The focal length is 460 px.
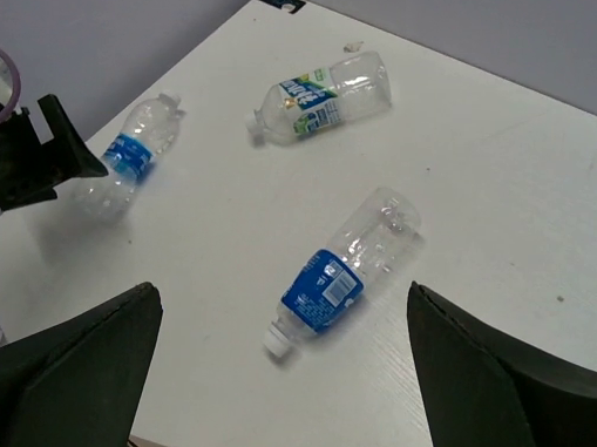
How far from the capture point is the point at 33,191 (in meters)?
0.542

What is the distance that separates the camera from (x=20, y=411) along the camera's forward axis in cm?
7.4

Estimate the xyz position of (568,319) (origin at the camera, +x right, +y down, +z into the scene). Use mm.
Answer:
(257, 91, 427)

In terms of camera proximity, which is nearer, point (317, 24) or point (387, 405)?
point (387, 405)

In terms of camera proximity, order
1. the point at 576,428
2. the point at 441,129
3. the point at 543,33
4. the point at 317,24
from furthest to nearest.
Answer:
the point at 317,24
the point at 441,129
the point at 543,33
the point at 576,428

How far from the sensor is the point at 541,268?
46.0 cm

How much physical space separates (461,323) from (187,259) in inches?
20.60

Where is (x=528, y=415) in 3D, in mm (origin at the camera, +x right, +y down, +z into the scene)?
(35, 30, 69)

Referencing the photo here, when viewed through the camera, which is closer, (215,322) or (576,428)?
(576,428)

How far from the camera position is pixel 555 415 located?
0.061m

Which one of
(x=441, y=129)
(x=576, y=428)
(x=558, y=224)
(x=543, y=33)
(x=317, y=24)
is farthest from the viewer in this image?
(x=317, y=24)

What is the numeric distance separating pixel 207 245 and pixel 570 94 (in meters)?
0.478

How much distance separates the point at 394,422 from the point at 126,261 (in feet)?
1.331

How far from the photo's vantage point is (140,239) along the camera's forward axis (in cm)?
63.7

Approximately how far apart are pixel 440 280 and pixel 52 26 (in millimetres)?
673

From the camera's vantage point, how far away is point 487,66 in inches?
23.87

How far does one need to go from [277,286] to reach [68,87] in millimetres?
516

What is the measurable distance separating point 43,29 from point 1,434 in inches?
30.91

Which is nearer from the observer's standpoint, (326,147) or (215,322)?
(215,322)

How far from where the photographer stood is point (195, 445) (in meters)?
0.467

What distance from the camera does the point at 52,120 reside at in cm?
54.1

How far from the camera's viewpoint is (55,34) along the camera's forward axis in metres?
0.714

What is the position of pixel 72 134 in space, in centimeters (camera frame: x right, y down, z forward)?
(-27.2, -10.7, 55.5)
